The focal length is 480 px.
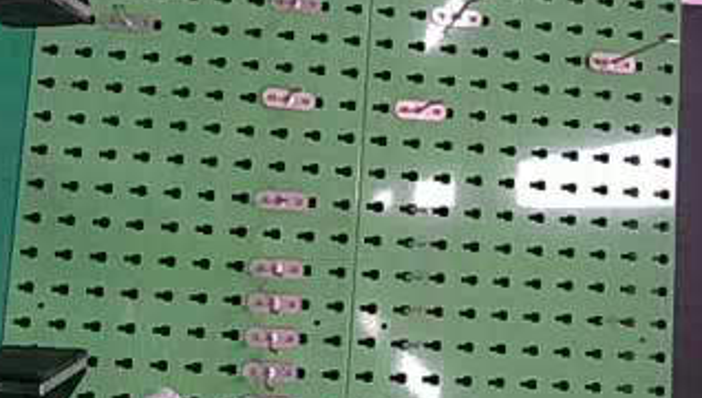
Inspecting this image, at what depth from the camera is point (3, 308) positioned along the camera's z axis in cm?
64.1

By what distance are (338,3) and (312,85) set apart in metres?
0.134

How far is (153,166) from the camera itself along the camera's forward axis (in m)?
0.679

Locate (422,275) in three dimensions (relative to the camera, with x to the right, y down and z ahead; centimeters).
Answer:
(10.5, 11.4, 73.0)

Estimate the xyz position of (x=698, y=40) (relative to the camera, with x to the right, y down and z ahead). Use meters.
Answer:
(0.957, -0.438, 1.382)

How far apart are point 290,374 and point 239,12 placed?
1.791ft

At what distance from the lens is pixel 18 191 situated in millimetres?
650

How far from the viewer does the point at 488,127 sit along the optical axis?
0.749 meters

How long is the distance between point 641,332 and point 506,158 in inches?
13.33

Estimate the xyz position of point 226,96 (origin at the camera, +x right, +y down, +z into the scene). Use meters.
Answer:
(-0.187, -0.154, 0.696)

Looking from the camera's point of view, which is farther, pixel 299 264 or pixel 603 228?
pixel 603 228

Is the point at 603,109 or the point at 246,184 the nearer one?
the point at 246,184

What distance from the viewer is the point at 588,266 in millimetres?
765

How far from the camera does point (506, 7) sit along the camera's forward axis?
2.490 ft

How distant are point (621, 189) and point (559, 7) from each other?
0.985 ft

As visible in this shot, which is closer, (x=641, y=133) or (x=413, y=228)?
(x=413, y=228)

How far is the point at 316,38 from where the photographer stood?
0.738 meters

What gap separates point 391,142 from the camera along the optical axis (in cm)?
72.8

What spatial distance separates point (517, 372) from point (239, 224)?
0.473 metres

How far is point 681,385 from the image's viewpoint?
4.391 feet

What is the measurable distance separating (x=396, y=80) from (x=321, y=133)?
0.142 m
